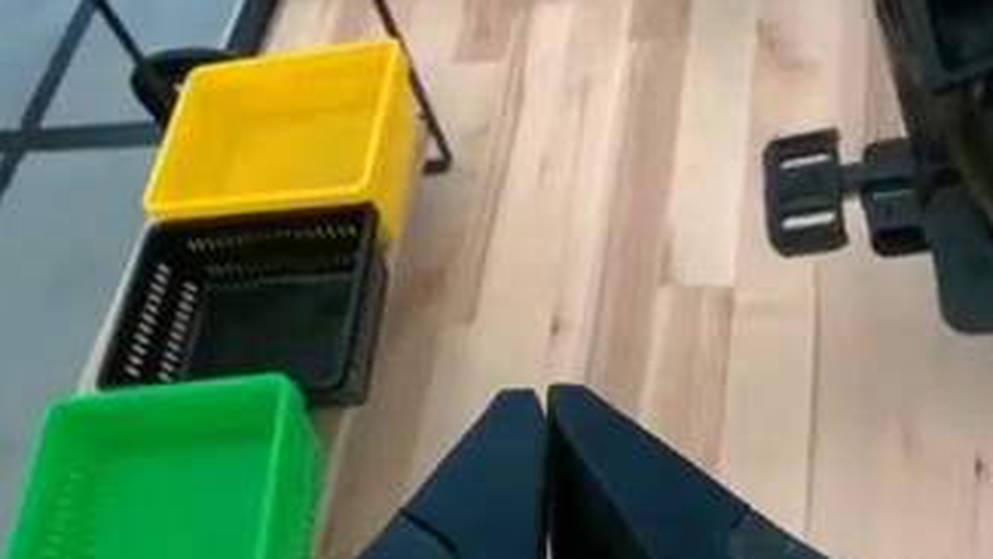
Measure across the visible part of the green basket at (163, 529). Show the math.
Real size ≈ 16.0 cm
Opposite edges: (25, 496), (319, 496)
Size in pixels = 319 − 25 = 294 px
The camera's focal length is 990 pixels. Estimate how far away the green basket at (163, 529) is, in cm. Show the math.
Depth = focal length × real size ÷ size in pixels = 990 × 16.0 ÷ 294 = 53.9 cm
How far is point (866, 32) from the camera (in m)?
0.623
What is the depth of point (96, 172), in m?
2.161
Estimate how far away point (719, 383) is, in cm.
54.0
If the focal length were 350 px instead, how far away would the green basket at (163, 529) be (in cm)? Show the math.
Depth = focal length × real size ÷ size in pixels = 350 × 16.0 ÷ 294 = 19.0 cm
